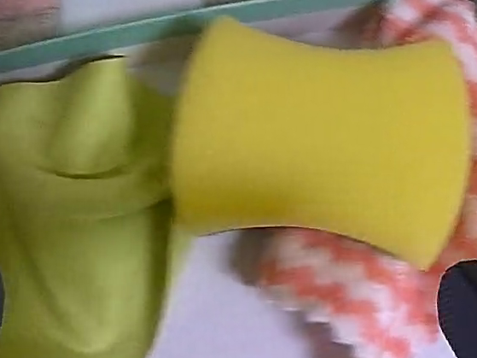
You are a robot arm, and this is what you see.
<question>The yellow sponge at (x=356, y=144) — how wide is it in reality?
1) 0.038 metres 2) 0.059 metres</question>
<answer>2</answer>
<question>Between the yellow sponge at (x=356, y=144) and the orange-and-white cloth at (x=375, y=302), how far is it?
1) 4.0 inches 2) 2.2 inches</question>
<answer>2</answer>
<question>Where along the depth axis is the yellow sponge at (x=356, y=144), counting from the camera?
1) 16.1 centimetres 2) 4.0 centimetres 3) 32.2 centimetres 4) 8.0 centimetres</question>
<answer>1</answer>
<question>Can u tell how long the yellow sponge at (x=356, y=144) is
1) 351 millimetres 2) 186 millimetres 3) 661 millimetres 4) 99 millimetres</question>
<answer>4</answer>
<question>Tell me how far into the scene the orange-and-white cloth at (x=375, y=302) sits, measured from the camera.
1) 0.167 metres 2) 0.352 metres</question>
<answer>1</answer>
